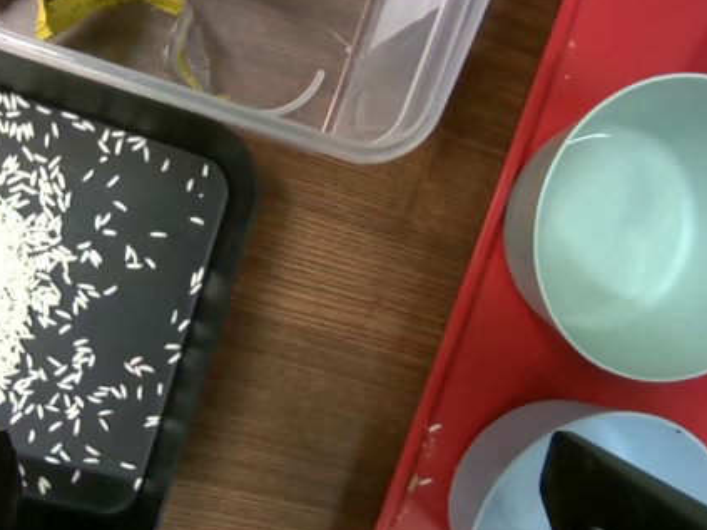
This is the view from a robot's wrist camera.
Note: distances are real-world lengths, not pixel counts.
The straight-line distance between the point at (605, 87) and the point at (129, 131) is 213 millimetres.
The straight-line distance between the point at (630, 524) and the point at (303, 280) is 177 millimetres.
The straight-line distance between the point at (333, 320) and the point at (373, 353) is 25 millimetres.
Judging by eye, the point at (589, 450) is 88 millimetres from the camera.
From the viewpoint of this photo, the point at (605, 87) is 263 millimetres away.
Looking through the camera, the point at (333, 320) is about 246 millimetres away.
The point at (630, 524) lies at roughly 77 millimetres from the camera.
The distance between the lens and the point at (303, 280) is 241 millimetres.
